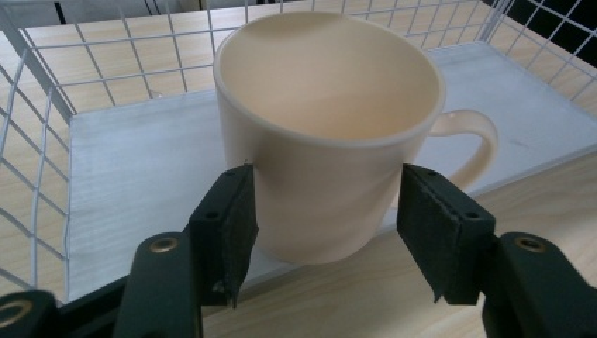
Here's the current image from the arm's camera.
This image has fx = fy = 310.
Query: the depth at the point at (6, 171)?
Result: Looks like 19.3 cm.
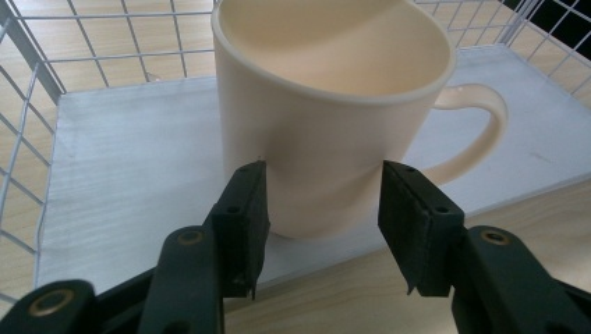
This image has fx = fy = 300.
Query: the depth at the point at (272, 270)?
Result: Looks like 14.0 cm.
